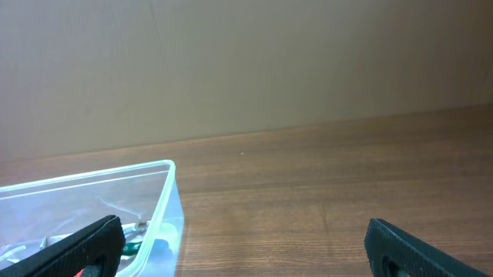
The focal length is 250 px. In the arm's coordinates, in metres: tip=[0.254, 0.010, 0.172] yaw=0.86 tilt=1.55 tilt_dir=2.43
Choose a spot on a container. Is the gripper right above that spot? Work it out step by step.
Container: pixel (50, 207)
Where the gripper would land: below the picture
Offset right in the picture: about -0.314 m
Offset up in the picture: about 0.214 m
Picture right, in the arm's axes = (cos(yaw), sin(yaw)) = (cos(0.86), sin(0.86)) = (0.652, 0.758)
Picture up, in the arm's axes = (-sin(yaw), cos(yaw)) = (-0.758, 0.652)
Move = offset right * picture right + offset up * picture up = -0.314 * (0.652, 0.758) + 0.214 * (-0.758, 0.652) = (-0.367, -0.098) m
New position = tip + move = (0.254, 0.010) + (-0.367, -0.098) = (-0.113, -0.088) m
Distance to move = sqrt((-0.367)^2 + (-0.098)^2) = 0.380 m
Lined up (within 0.02 m)? 0.380 >= 0.02, so no
